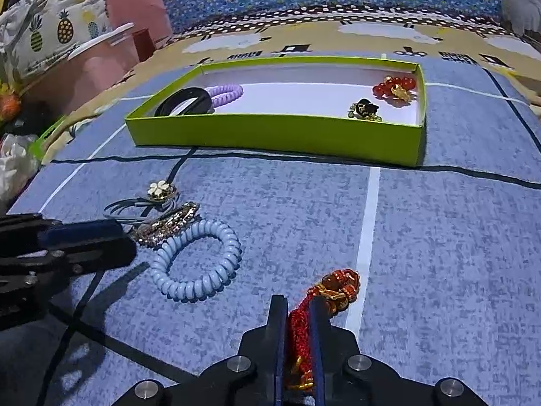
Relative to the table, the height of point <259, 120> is 3 centimeters.
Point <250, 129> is 2 centimeters above the table.
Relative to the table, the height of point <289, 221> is 0 centimeters.
